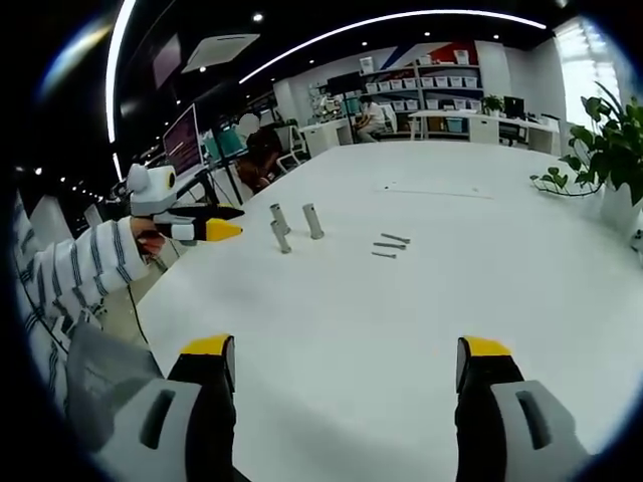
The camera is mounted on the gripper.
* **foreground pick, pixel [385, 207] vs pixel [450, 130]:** pixel [385, 207]
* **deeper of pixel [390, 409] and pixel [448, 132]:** pixel [448, 132]
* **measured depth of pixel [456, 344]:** 0.174 m
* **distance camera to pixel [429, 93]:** 3.525 m
